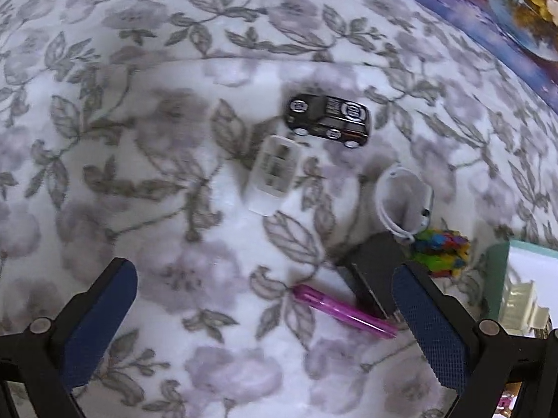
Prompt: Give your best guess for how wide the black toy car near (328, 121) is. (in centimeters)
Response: ~3.5 cm.

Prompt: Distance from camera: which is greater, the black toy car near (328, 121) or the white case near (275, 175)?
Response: The black toy car.

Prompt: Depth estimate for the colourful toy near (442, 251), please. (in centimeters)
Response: ~19.8 cm.

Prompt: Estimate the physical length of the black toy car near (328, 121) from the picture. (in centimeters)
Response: ~6.9 cm.

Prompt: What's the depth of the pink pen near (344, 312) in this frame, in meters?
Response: ~0.185 m.

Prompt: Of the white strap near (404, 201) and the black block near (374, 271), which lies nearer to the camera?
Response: The black block.

